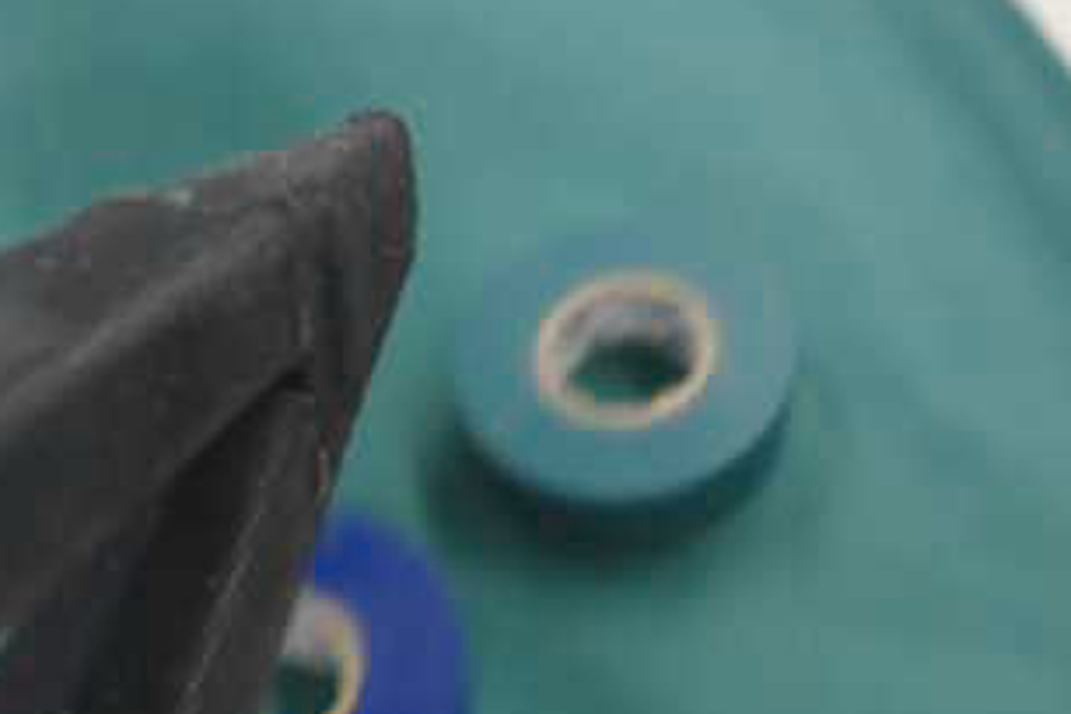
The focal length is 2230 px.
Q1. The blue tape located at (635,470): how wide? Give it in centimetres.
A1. around 7.0 cm

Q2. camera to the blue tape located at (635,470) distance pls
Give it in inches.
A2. around 17.7 in

